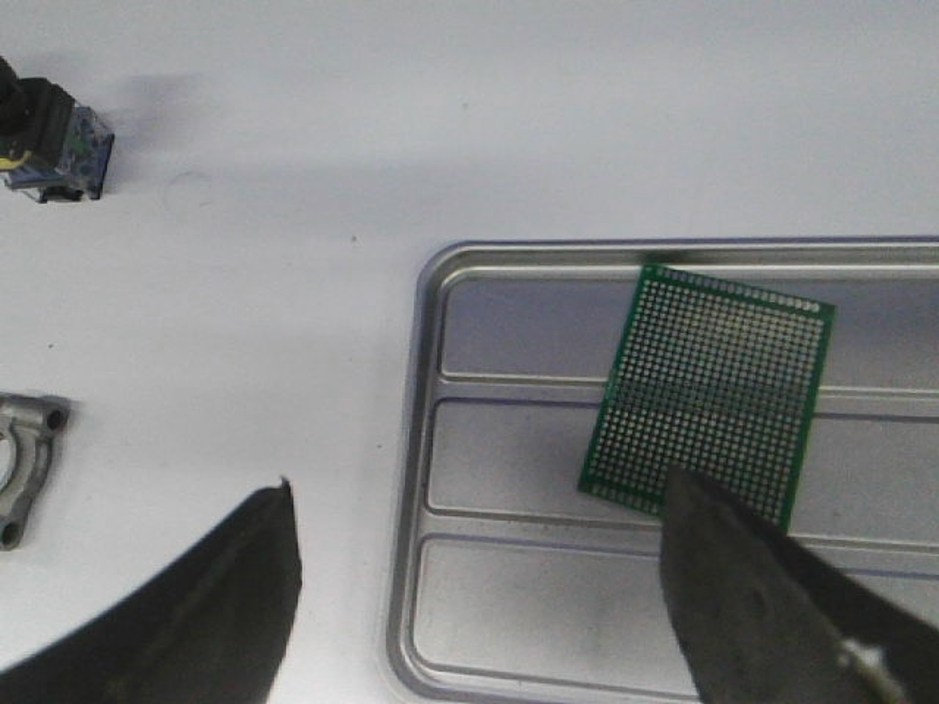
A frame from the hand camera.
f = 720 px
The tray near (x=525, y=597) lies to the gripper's right.
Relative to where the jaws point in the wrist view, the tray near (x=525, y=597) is 81 millimeters down.
